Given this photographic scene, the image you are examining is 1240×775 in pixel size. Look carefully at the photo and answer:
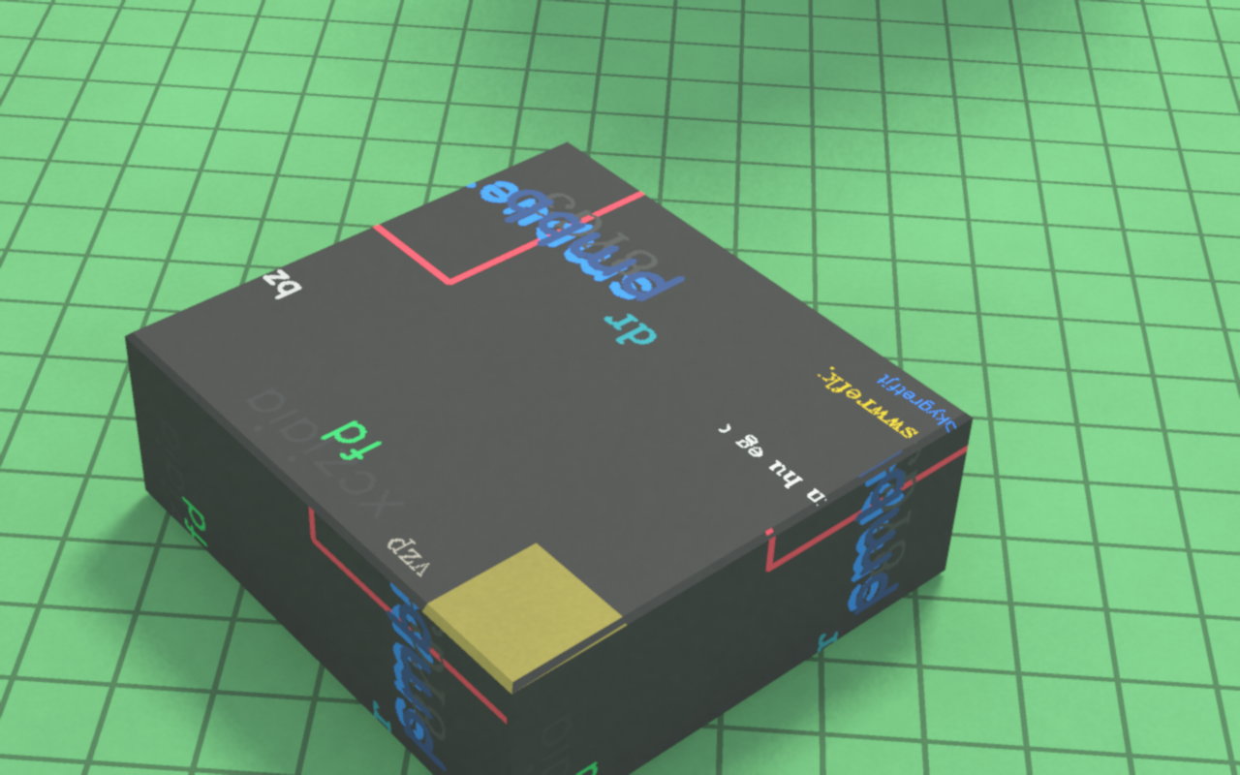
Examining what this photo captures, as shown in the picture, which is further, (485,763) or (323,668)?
(323,668)

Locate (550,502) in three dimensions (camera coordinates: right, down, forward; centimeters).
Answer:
(-0.9, 1.4, 27.4)

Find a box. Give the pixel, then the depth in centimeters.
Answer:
(544,469), 27.9 centimeters

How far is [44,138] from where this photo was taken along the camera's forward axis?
1.268 ft

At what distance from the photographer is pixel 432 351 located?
11.68 inches

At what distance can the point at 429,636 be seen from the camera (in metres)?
0.261

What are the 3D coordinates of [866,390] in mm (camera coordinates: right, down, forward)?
(33, 0, 294)

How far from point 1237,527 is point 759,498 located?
0.277 ft

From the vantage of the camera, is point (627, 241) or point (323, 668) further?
point (627, 241)

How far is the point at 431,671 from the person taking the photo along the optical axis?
0.265m

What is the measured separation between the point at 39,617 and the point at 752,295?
0.352 ft

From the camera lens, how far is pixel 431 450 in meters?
0.281

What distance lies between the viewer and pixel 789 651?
0.952 ft

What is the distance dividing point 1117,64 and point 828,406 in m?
0.159

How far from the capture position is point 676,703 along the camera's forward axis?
0.910 feet

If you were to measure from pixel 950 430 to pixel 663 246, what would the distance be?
54 mm

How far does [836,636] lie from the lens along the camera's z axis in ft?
0.976

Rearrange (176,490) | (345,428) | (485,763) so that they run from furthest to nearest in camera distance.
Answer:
(176,490) → (345,428) → (485,763)
